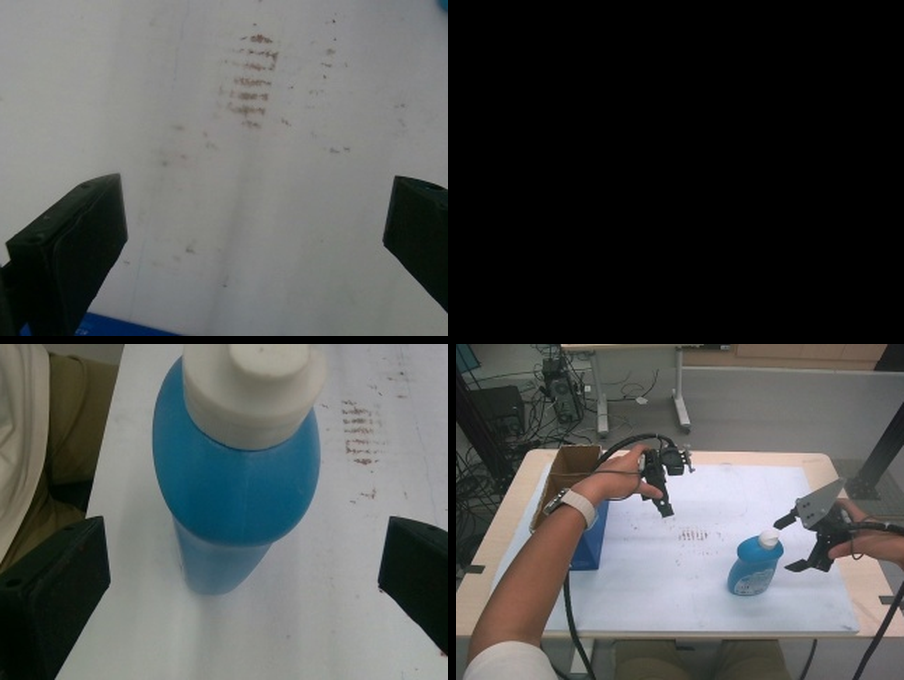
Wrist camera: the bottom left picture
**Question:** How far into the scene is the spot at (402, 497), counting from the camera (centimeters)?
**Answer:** ~27.9 centimeters

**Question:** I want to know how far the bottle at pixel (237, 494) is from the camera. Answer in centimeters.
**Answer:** ~8.1 centimeters

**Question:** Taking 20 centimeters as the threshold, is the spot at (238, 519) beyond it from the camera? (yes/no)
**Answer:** No

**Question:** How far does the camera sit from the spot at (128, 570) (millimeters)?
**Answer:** ~233 millimeters

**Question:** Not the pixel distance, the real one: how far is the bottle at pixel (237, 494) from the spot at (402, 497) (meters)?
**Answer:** ~0.253 meters

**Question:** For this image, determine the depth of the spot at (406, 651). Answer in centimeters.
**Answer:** ~23.3 centimeters

